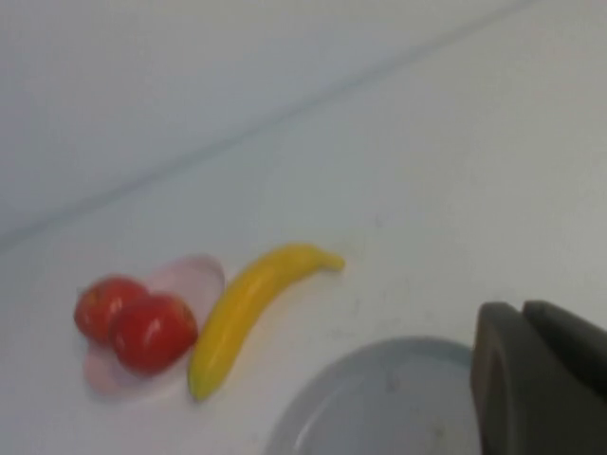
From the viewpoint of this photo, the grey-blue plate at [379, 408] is 41.5 cm away.
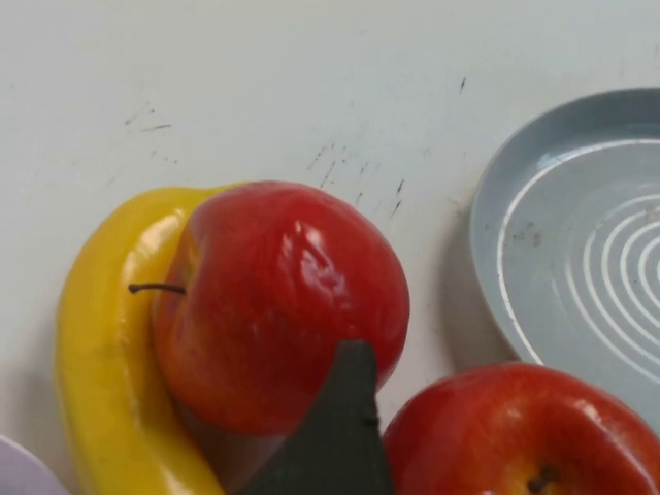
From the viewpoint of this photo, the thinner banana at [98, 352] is 19.6 cm away.
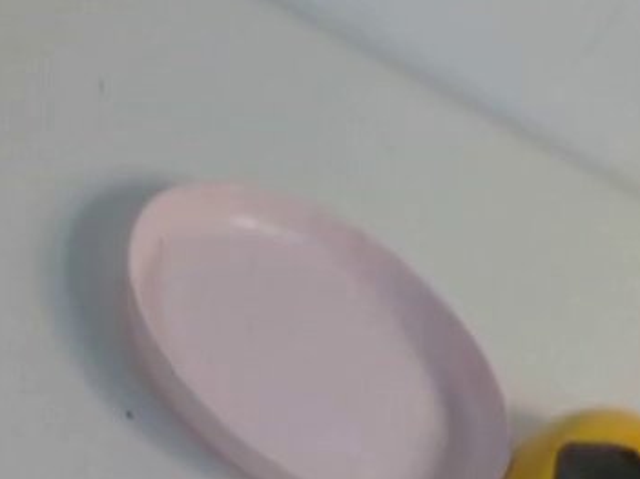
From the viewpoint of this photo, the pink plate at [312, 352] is 46.4 cm away.
